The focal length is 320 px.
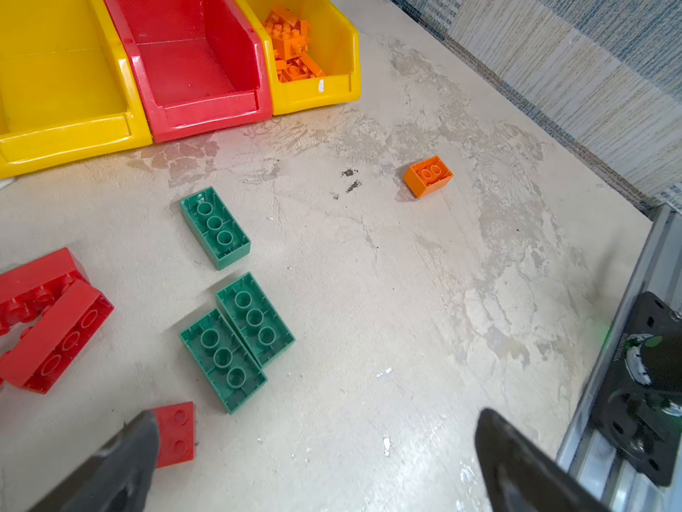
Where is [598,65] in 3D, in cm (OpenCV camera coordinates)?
(38.1, -26.6, 49.8)

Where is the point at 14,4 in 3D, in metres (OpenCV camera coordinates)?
(-0.307, -0.221, 0.266)

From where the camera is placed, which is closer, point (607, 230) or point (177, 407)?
point (177, 407)

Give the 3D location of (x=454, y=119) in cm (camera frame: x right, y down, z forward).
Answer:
(16.3, -18.7, 47.5)

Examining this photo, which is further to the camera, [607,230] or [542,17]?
[542,17]

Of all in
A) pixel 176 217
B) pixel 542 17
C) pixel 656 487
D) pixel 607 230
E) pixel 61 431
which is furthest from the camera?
pixel 542 17

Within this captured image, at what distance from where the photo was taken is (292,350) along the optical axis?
265 millimetres

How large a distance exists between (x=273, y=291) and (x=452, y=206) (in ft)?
0.786

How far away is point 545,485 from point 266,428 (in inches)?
7.87

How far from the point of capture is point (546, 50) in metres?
0.526

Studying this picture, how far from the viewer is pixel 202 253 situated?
10.83 inches

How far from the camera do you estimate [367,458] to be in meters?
0.249

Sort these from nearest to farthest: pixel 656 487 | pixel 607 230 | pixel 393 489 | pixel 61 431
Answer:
1. pixel 61 431
2. pixel 393 489
3. pixel 656 487
4. pixel 607 230

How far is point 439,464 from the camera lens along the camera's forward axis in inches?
10.41

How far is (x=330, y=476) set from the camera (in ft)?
0.777

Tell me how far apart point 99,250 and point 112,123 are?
0.102 metres

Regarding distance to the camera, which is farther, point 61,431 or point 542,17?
point 542,17

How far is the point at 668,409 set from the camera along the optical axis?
1.107 ft

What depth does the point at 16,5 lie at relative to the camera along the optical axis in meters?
0.267

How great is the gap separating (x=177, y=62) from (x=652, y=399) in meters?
0.594

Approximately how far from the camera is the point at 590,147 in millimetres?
559

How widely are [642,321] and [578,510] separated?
1.407 feet

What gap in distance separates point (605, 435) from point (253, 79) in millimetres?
457
